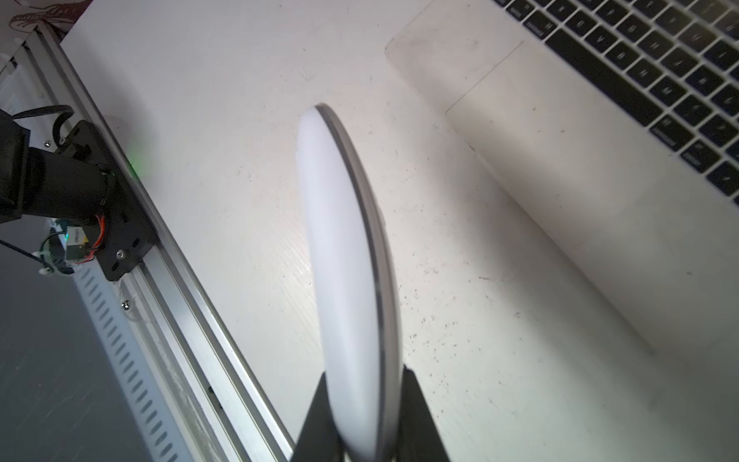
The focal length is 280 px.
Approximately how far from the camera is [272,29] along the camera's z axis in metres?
0.298

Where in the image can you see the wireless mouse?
[345, 278]

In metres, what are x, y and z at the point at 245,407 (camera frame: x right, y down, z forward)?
(-0.113, 0.149, 0.260)

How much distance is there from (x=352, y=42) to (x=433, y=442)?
299 mm

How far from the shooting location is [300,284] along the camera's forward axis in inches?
10.16

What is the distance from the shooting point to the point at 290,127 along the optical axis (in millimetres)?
278

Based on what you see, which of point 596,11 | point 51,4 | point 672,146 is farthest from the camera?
point 51,4

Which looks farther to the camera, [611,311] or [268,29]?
[268,29]

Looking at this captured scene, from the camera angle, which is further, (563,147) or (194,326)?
(194,326)

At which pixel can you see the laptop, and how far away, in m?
(622,104), 0.199 m

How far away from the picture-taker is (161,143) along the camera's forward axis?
32.4 cm

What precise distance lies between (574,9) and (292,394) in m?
0.374

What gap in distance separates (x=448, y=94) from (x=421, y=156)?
0.054 m

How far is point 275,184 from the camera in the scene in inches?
10.87

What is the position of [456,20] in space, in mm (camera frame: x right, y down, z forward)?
(76, -173, 241)

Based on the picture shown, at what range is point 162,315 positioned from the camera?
0.297 meters

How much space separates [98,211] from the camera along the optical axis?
31.4 cm

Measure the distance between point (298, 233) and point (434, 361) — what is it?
0.155 metres

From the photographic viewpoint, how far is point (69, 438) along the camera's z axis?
313 millimetres
